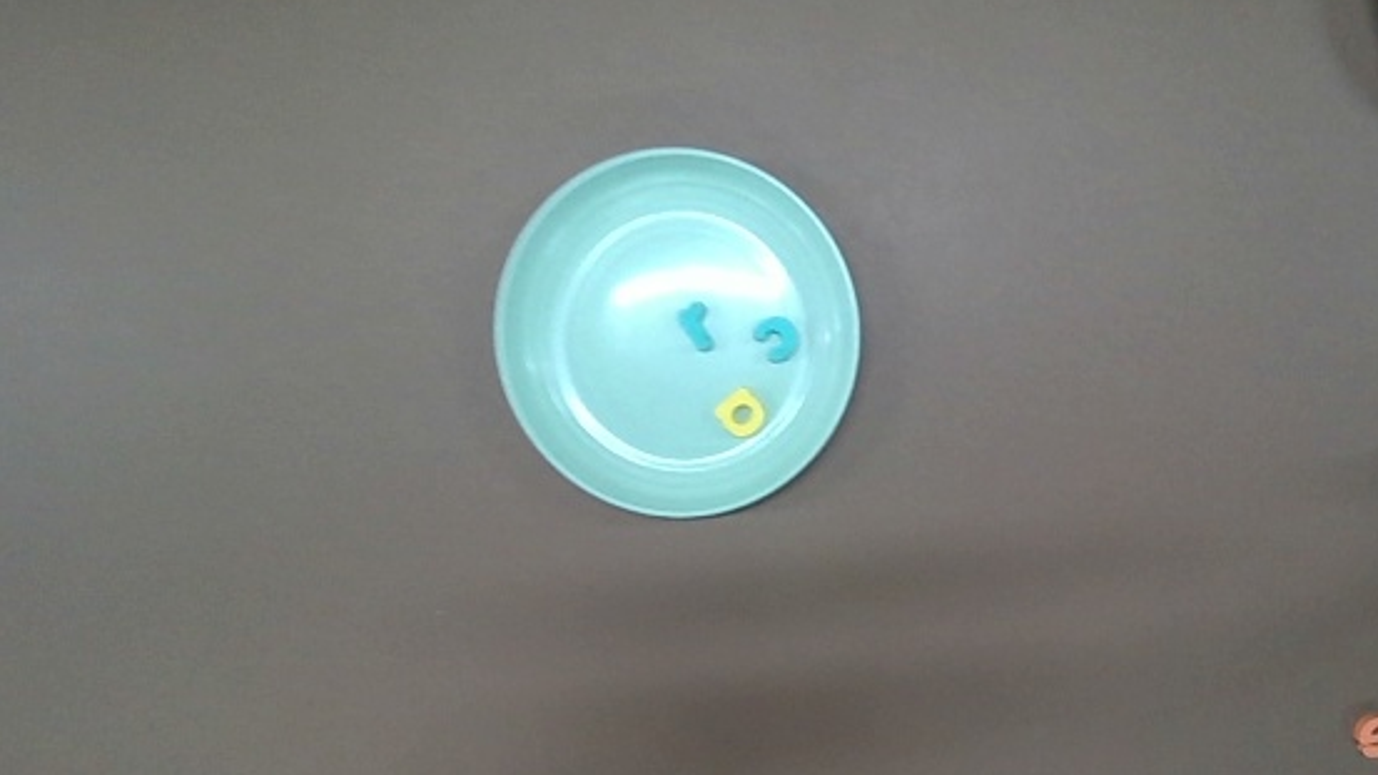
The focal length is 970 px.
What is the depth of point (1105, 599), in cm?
57.2
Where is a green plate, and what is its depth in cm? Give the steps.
Position in the image: (676, 300)
Opposite edges: (677, 150), (677, 517)
Span in pixels = 517 - 150 = 367 px
Actual span ≈ 19.8 cm
Distance from the camera = focal length × actual span / span in pixels = 970 × 19.8 / 367 = 52.3 cm
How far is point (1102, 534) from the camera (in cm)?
56.6
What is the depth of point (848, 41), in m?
0.52
